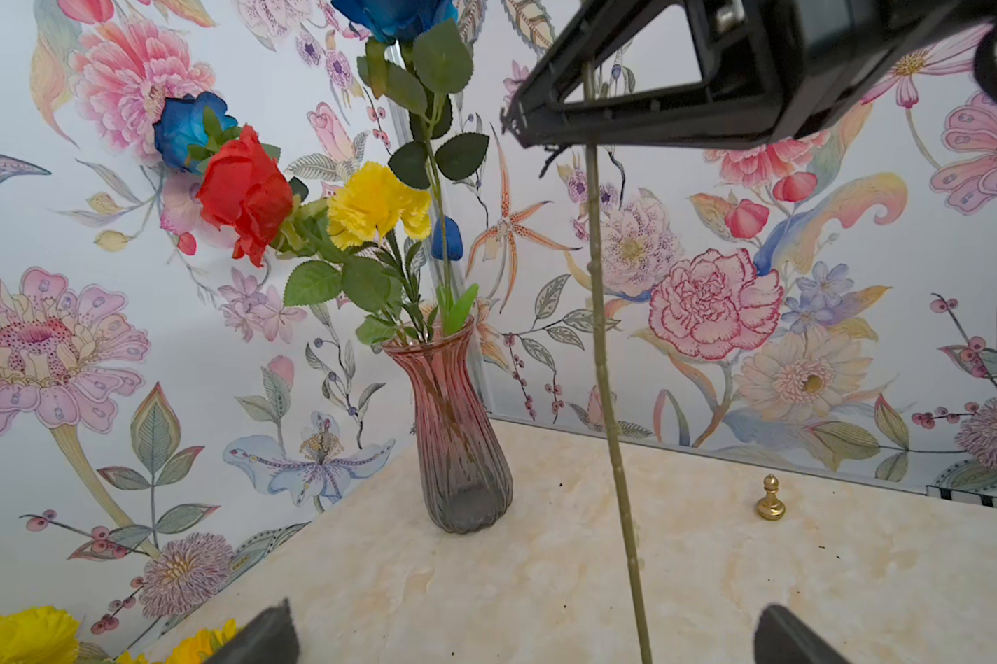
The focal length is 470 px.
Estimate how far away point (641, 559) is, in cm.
44.9
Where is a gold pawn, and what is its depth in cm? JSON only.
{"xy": [768, 506], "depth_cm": 46.2}
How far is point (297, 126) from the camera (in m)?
0.591
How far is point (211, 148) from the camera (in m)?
0.441
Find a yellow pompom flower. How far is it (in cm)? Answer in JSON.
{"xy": [26, 646], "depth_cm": 30.9}
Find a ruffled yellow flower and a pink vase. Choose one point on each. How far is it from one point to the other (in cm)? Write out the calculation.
Ruffled yellow flower: pixel (376, 202), depth ≈ 32.5 cm
Pink vase: pixel (465, 471), depth ≈ 50.5 cm
Difference in the image plane ≈ 21.3 cm
Depth difference = 50.5 - 32.5 = 18.0 cm
Straight-line distance = √(difference in the image plane² + depth difference²) = √(21.3² + 18.0²) = 27.9 cm
